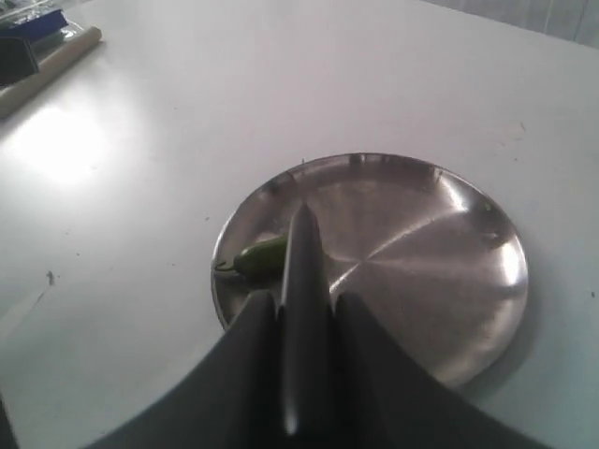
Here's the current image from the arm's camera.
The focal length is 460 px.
distance from camera to pixel column 503, row 283 in inches? 14.2
ok so pixel column 489, row 357 and pixel column 91, row 146, which one is further away from the camera in this shot pixel column 91, row 146
From where this photo was taken, how far away is pixel column 33, row 219 in inches? 19.3
Along the viewing direction, how far away is pixel column 166, row 119 in inches? 23.6
What is the depth value of pixel column 560, row 69 in inches? 22.4
What is the distance between the camera and pixel column 519, row 190 in inches? 17.2
If you measured straight from pixel column 519, row 190 to pixel column 489, row 357 with a ruler, what would you get in inches? 7.2
Say how far pixel column 166, row 119 is from pixel column 503, row 283. Measure in inches. 17.4
